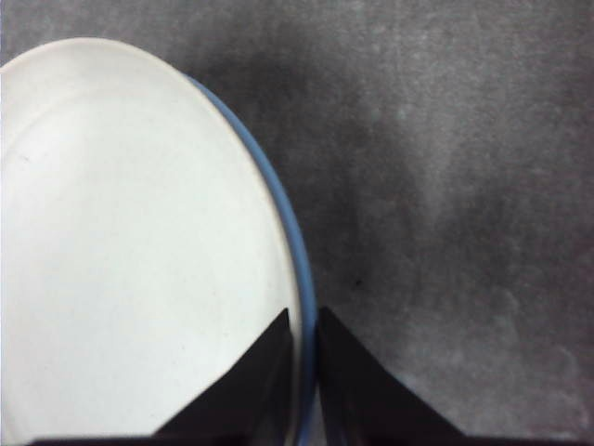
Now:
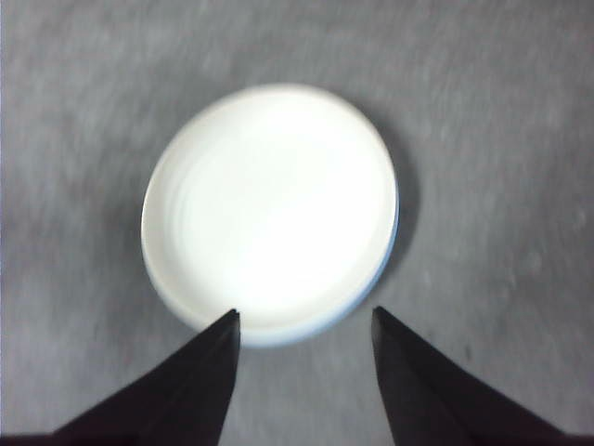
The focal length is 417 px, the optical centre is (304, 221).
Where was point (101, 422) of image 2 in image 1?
on the gripper
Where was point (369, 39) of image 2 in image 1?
out of view
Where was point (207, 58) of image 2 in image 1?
hidden
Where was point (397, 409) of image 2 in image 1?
on the gripper
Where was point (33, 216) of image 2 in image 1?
out of view
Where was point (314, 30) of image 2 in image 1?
out of view
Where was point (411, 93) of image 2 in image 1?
[338, 57]
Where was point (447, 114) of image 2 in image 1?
[406, 85]
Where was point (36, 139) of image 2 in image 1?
out of view
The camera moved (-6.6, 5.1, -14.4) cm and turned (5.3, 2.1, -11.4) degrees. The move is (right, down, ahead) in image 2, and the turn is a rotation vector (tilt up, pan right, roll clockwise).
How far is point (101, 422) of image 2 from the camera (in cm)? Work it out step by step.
In image 1: it moves with the camera, so can't triangulate
Depth ≈ 7.0 cm
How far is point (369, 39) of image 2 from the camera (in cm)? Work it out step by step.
In image 1: out of view, so can't triangulate
Depth ≈ 37.2 cm
